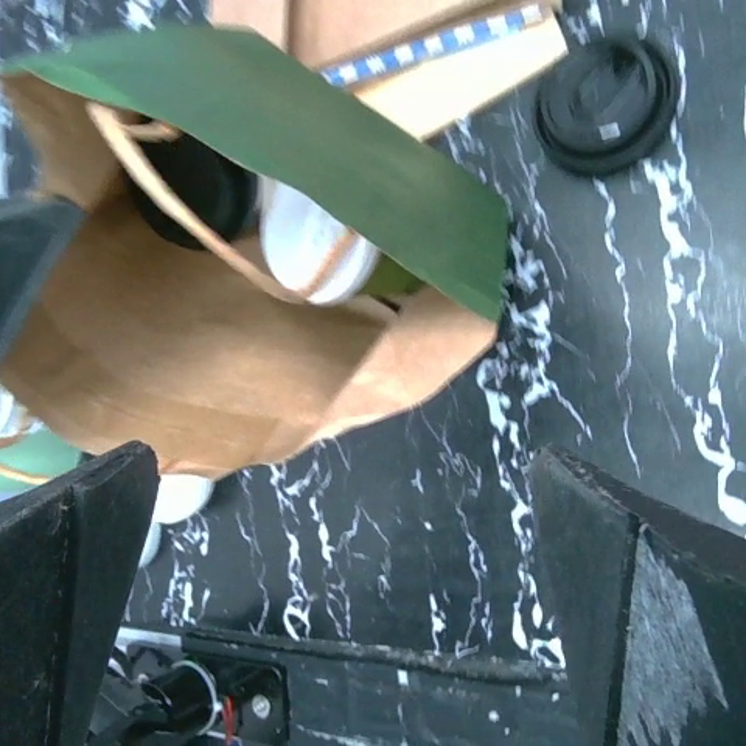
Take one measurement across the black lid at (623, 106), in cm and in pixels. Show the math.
Real size ≈ 8.3 cm
Edges: (536, 106), (675, 106)
Size in the image = 675 − 536 = 139 px
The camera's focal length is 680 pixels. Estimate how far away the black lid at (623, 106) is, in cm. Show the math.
Depth = focal length × real size ÷ size in the image = 680 × 8.3 ÷ 139 = 40.6 cm
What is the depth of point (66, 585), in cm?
10.4
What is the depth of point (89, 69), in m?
0.243
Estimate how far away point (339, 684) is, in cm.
55.6
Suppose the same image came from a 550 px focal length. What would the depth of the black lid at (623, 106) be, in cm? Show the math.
Depth = focal length × real size ÷ size in the image = 550 × 8.3 ÷ 139 = 32.8 cm
